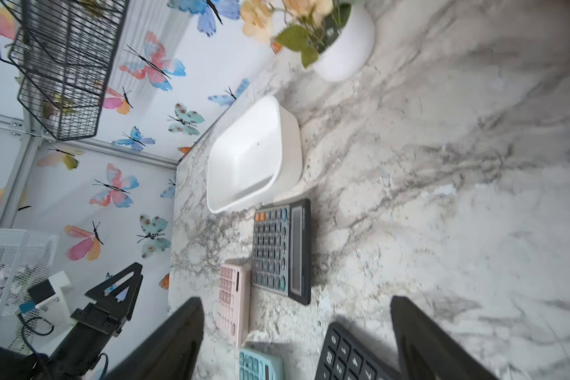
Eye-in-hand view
From the wrist camera's view, toward which side should the pink plastic calculator located at (234, 274) be moved to get in line with the gripper?
right
Which way along the left-right axis of the frame is the blue calculator located at (260, 366) from the hand?
left
For the gripper to reach the blue calculator located at (260, 366), is the correct image-space direction down or up?
down
Which vertical direction in the frame gets the blue calculator located at (260, 366) over to the pink plastic calculator located at (234, 274)?
up
